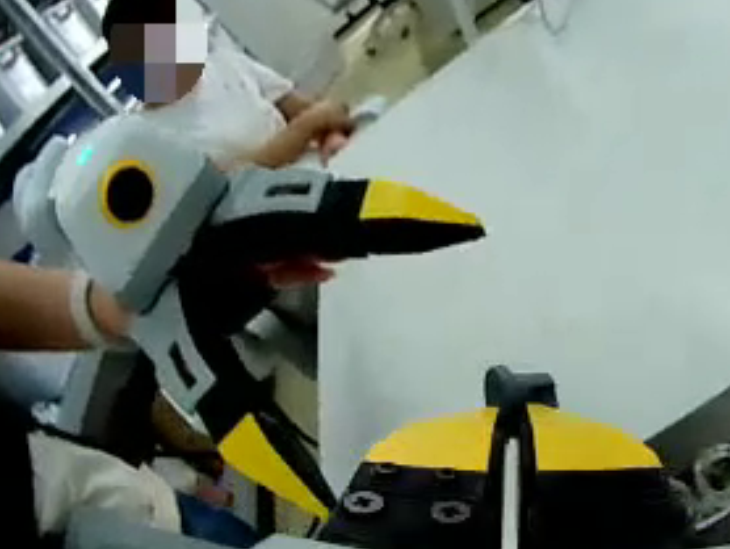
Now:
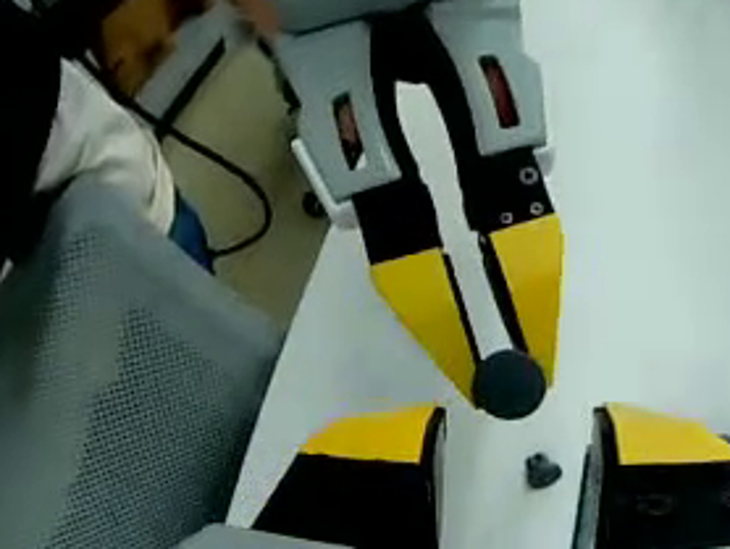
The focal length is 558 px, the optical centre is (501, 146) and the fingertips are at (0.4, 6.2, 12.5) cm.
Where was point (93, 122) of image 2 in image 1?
[65, 467]
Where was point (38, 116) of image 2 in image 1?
[21, 480]
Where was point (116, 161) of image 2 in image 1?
[105, 489]
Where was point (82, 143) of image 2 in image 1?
[64, 485]
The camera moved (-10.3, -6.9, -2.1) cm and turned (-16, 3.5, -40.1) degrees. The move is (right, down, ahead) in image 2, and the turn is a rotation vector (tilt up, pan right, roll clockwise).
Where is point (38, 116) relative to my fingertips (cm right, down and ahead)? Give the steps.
Same point in image 1: (21, 480)
Lens distortion: too large to triangulate
Depth by eye ~ 19.8 cm
Right of the camera ~ -22.1 cm
Down from the camera ~ -1.4 cm
Offset = (right, down, depth) - fingertips = (-22.1, -1.4, 19.8) - (0.4, 6.2, 12.5) = (-22.5, -7.6, 7.3) cm
If I closed now, would that point be between the fingertips? no
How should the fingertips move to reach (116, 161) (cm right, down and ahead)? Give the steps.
Same point in image 1: (105, 489)
Lens distortion: large, but it has little effect on this depth
Corrected for the turn = (105, 489) rotated by (16, -3.5, 40.1) degrees = (-2, -5)
Disparity in y = -5 - 161 = -166 px
Pixels from centre = -5 - 146 = -151 px
Depth = (focal length * move down - pixels from centre * move ahead) / disparity = (558 * (-6.9) - (-151) * (-2.1)) / (-166) = (-3850.2 - 317.1) / (-166) = -4167.3 / (-166) = 25.1 cm
Right of the camera ~ -20.9 cm
Down from the camera ~ 0.8 cm
Offset = (right, down, depth) - fingertips = (-20.9, 0.8, 25.1) - (0.4, 6.2, 12.5) = (-21.3, -5.4, 12.6) cm
If I closed now, would that point be between the fingertips? no
